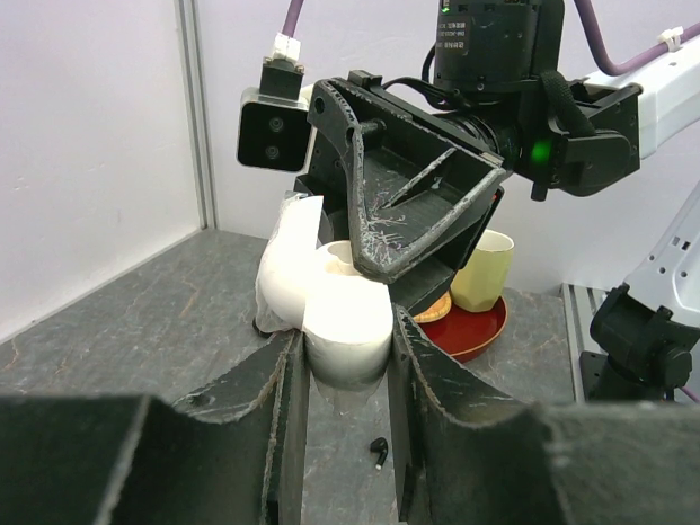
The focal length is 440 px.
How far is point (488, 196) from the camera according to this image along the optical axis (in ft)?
0.588

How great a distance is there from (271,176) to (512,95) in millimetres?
694

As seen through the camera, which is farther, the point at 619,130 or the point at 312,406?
the point at 312,406

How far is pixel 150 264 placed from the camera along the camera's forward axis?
0.786 metres

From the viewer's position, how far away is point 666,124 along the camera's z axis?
11.55 inches

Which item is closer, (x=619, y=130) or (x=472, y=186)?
(x=472, y=186)

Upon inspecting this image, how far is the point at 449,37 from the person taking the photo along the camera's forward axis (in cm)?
24.3

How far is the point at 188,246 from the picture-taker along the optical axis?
85.4 centimetres

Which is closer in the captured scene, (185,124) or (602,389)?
(602,389)

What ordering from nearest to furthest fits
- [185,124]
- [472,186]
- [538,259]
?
[472,186] < [538,259] < [185,124]

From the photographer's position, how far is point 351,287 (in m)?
0.127

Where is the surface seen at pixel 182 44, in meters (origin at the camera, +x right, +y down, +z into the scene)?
(-0.309, -0.401, 0.810)

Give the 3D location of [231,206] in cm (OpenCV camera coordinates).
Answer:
(-25.2, -11.9, 94.6)

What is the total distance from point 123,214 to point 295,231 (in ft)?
2.422

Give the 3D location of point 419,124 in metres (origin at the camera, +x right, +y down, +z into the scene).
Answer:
(0.032, -0.063, 0.201)

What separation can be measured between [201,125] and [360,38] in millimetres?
363

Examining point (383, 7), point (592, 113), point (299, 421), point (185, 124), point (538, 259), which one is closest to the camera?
point (299, 421)

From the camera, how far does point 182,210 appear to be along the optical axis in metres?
0.903

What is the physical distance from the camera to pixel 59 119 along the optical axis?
0.627 metres

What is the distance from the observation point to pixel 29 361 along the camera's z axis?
0.548 metres

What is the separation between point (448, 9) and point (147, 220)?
0.723m

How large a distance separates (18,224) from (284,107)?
54.3 centimetres

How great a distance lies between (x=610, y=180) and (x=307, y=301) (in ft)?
0.799
